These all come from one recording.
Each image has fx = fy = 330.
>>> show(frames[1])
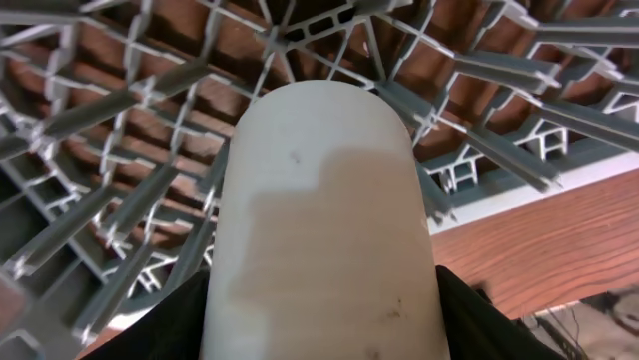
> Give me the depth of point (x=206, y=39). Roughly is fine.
19 cm
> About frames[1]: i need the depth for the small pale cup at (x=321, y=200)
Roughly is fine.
7 cm
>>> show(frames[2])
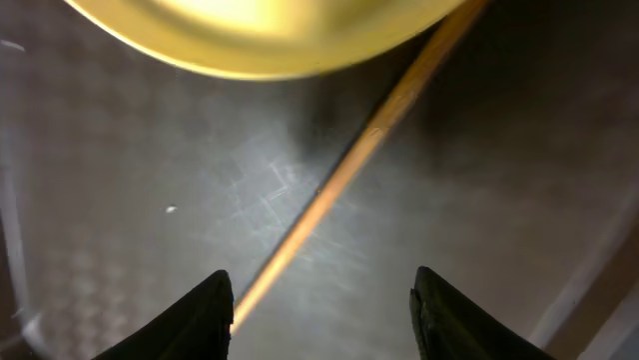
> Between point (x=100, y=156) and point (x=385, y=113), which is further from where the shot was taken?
point (x=100, y=156)
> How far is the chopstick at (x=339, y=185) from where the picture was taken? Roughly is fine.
14 cm
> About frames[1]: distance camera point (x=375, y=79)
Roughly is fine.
22 cm
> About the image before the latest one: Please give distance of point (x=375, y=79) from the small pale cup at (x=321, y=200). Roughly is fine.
16 cm
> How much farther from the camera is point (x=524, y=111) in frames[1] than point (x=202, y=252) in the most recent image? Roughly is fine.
8 cm
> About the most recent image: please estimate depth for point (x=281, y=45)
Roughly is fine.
12 cm
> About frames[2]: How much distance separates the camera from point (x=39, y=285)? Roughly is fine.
18 cm
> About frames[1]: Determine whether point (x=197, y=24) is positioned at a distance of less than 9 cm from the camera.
no
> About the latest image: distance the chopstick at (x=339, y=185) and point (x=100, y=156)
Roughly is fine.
11 cm
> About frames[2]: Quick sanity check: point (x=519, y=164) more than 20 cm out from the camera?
no
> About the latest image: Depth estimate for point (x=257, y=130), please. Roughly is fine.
13 cm
